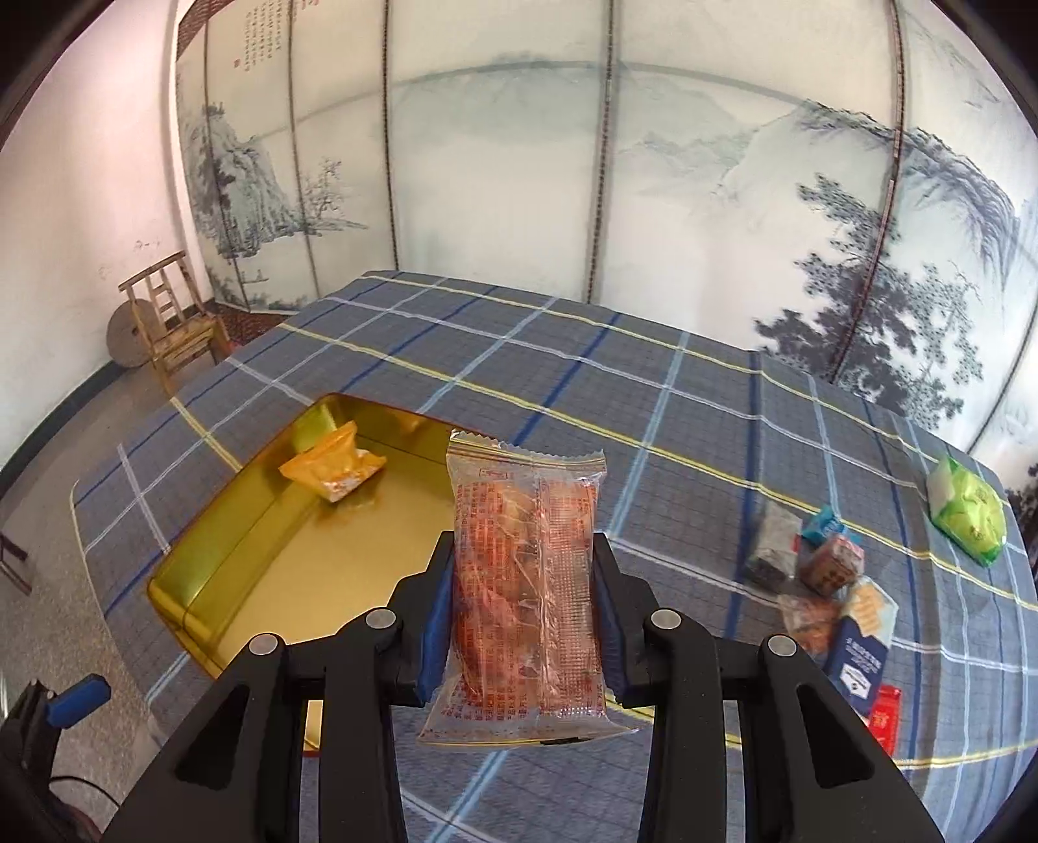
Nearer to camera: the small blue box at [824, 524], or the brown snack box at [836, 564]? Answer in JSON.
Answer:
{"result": "brown snack box"}
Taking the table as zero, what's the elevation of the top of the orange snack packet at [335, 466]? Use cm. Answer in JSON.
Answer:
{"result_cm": 5.0}
